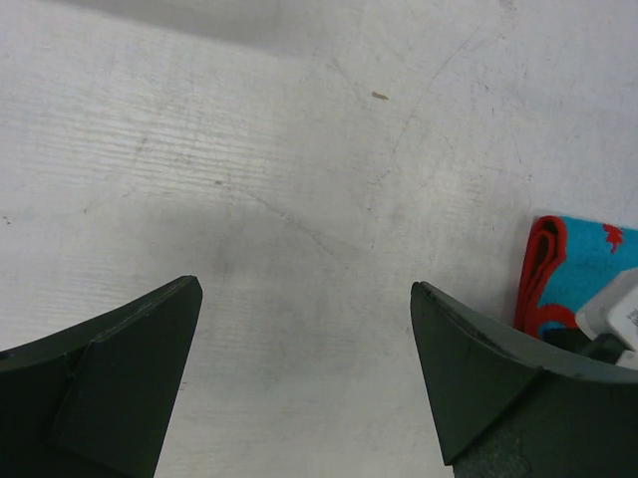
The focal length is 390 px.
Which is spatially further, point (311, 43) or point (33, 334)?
point (311, 43)

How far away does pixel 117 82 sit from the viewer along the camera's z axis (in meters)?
0.217

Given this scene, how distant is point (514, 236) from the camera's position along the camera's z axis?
317 millimetres

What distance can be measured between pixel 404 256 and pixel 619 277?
0.130 meters

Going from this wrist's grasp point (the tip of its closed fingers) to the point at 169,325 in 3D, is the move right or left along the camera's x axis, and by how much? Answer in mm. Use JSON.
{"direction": "left", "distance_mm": 41}

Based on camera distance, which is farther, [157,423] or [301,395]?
[301,395]

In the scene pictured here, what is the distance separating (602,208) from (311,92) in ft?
0.925

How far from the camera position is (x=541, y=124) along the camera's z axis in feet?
1.025

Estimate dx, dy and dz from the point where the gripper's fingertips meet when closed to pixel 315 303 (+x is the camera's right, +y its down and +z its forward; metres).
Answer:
(0.004, 0.024, 0.120)

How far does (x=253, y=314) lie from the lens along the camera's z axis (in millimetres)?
257

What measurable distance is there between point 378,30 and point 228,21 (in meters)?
0.099

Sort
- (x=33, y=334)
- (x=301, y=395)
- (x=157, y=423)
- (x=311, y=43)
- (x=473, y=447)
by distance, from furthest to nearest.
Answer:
1. (x=301, y=395)
2. (x=311, y=43)
3. (x=33, y=334)
4. (x=157, y=423)
5. (x=473, y=447)

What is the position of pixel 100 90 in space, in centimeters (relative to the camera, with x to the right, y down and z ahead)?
(-12.0, -8.5, 21.5)

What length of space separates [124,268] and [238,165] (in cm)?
9.1

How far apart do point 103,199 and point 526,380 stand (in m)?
0.227

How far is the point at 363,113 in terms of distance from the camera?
26.4cm

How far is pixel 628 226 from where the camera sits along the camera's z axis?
358 mm

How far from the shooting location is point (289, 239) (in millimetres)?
259

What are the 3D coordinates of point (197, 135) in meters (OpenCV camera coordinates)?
(-0.071, -0.064, 0.233)

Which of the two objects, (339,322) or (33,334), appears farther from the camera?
(339,322)

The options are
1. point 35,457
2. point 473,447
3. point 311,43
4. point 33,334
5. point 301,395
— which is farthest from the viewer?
point 301,395

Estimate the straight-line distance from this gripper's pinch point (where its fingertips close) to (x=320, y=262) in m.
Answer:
0.118

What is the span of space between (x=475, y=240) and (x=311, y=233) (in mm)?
134

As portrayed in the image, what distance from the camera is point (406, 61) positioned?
270 millimetres

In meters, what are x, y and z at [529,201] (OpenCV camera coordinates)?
(0.174, -0.034, 0.318)

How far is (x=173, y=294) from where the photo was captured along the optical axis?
0.125m

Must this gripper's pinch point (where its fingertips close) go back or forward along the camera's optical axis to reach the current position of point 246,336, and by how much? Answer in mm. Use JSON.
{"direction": "forward", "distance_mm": 108}
